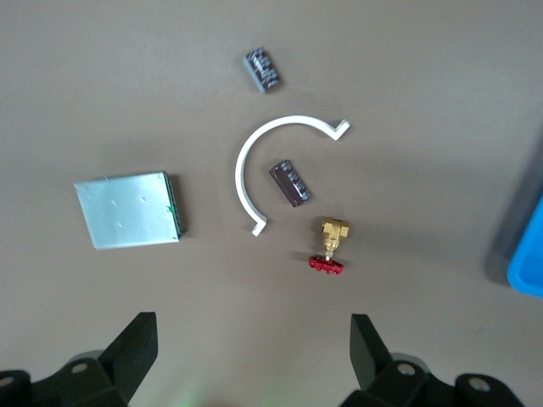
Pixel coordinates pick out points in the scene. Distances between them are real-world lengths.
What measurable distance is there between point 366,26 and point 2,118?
20.25 inches

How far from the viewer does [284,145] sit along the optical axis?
453 mm

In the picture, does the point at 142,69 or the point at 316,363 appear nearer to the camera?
the point at 142,69

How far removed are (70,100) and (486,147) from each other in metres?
0.57

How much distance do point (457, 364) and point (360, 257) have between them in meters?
0.26

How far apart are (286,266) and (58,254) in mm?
369

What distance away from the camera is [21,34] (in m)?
0.43

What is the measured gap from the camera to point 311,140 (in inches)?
17.66

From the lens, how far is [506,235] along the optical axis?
0.47m

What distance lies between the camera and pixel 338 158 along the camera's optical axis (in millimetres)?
454

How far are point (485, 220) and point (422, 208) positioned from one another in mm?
91

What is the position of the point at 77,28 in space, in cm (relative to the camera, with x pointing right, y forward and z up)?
(-25.6, 42.5, 23.3)

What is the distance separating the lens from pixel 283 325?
538mm

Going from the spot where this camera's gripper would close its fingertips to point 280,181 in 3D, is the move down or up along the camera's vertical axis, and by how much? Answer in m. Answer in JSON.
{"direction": "up", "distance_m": 0.097}

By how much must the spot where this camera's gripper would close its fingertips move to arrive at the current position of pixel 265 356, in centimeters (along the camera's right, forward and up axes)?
(-0.5, 39.5, -19.3)

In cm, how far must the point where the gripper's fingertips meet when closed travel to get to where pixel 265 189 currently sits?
32.1

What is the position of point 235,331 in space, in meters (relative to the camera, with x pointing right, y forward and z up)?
(-0.065, 0.548, -0.209)

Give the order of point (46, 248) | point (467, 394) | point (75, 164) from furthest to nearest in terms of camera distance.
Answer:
point (46, 248) → point (75, 164) → point (467, 394)

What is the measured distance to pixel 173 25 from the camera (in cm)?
41.7

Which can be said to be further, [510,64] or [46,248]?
[46,248]

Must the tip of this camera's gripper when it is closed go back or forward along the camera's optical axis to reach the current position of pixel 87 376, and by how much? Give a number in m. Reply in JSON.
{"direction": "back", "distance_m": 0.064}

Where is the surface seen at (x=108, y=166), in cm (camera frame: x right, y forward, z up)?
(-24.3, 47.8, 5.9)

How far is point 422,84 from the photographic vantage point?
41.8 cm

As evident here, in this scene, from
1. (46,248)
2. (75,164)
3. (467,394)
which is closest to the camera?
(467,394)

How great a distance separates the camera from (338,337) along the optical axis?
53.8 centimetres

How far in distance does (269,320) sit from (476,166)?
382 mm
